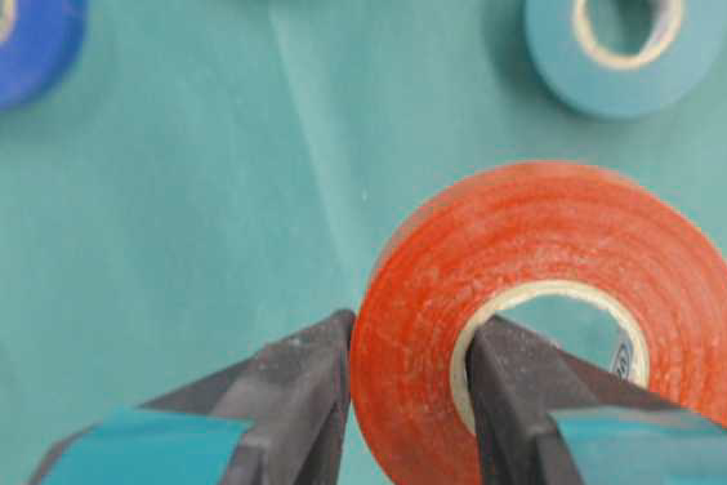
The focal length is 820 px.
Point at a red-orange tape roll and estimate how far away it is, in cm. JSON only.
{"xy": [651, 270], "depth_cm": 13.0}
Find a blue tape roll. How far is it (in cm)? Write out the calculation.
Position in the image: (606, 84)
Endpoints: (534, 59), (713, 59)
Size in pixels = 713 - 534 = 179 px
True size ≈ 6.5 cm
Depth = focal length × true size / size in pixels = 820 × 6.5 / 179 = 29.8 cm
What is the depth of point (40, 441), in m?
0.10
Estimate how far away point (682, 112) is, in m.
0.31
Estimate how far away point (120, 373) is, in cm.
12.4
